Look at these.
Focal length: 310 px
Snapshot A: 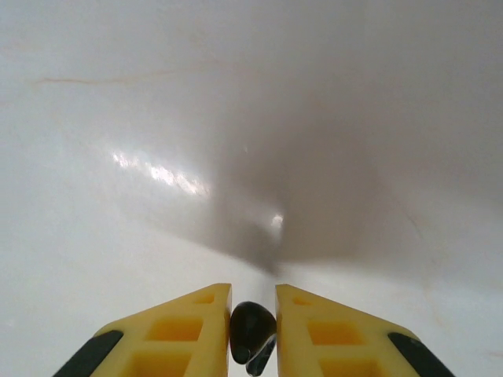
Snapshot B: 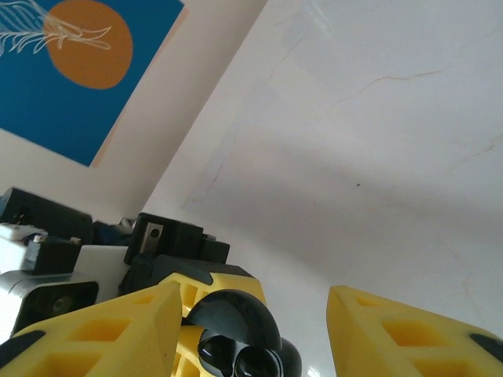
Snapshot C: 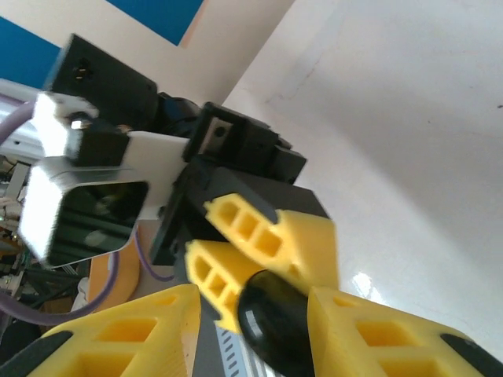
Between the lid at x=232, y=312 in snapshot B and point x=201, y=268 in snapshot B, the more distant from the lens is point x=201, y=268 in snapshot B.
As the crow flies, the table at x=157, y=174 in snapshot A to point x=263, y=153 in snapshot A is 33 mm.
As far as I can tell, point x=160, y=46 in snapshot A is 78 mm from the camera.
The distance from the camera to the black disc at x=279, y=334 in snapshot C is 86 mm.
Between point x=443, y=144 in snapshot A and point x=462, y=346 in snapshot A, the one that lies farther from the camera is point x=462, y=346 in snapshot A.
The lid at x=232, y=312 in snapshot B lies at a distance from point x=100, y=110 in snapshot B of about 640 mm.
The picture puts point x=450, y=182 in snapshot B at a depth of 268 mm.
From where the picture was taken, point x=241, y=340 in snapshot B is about 118 mm away.
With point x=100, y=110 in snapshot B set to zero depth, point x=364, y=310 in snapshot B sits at -572 mm.
